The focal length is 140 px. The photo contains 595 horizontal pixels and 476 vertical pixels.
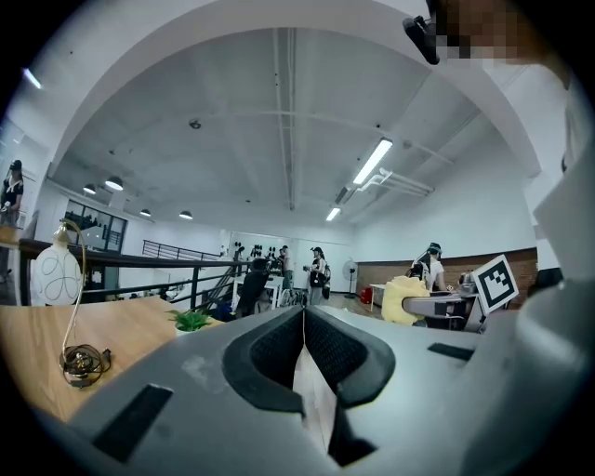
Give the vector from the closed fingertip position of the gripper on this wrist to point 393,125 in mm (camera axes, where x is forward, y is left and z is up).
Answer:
(1520, -1478, 1818)

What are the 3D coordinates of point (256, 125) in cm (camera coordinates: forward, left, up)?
(214.3, 80.7, 206.2)

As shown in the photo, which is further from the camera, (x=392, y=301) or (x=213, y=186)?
(x=213, y=186)

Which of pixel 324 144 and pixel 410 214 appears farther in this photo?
pixel 410 214

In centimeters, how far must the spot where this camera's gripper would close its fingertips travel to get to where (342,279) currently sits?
556.2

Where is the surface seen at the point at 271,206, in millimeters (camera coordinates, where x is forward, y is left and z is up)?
(5671, 1148, 1257)

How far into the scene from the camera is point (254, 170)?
3.514 meters

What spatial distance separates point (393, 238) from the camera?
334.5 cm

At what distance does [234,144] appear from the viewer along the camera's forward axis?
8.394ft

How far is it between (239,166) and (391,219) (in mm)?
4363

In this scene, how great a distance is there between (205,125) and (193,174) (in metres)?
2.119

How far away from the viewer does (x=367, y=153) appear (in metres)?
2.326

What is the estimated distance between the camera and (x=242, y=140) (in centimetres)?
249.6

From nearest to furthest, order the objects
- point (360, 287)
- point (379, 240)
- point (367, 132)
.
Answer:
point (367, 132), point (379, 240), point (360, 287)

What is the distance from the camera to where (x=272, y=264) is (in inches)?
160.73

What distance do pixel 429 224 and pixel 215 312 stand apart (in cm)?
388.0

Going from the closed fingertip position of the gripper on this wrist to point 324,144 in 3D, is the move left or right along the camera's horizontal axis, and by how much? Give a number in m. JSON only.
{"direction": "right", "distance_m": 0.477}

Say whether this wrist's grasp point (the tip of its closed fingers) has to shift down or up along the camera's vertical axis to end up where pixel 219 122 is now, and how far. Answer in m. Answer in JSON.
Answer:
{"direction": "up", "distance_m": 2.191}

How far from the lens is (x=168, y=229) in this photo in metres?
5.016

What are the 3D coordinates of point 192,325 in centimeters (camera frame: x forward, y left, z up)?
(40.0, 40.0, -33.3)

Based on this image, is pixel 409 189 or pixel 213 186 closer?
pixel 409 189

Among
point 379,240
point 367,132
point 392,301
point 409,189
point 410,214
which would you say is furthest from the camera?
point 379,240

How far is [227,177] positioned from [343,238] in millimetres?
4699

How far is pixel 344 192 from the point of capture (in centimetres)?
288.6

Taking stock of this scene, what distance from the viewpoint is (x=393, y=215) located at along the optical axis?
11.212 feet

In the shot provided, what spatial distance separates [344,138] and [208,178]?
4.024 m

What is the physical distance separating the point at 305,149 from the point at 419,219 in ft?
9.455
